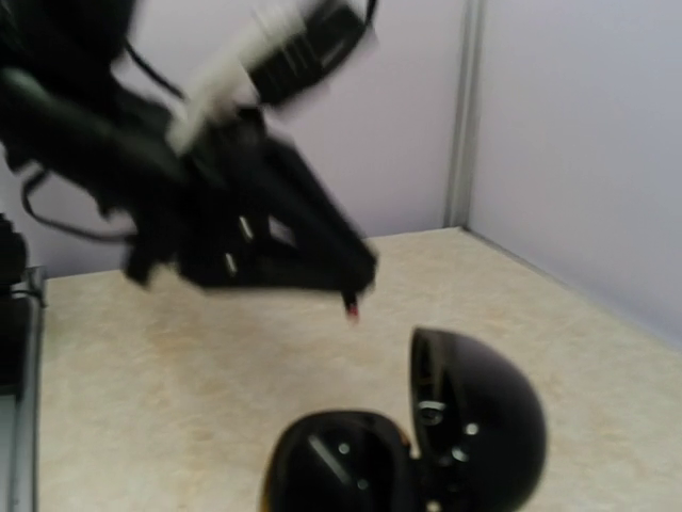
Depth-wise, of the spot at pixel (x=220, y=29) and the spot at pixel (x=266, y=234), the nearer is the spot at pixel (x=266, y=234).
The image puts the spot at pixel (x=55, y=243) at a depth of 751 millimeters.
Along the camera's viewing axis, the spot at pixel (x=371, y=213) is 974 millimeters out.
The estimated distance from the spot at pixel (x=55, y=243) to the spot at pixel (x=259, y=54) is 666 millimeters.
The camera is separated from the spot at pixel (x=259, y=54) by 209 millimeters.
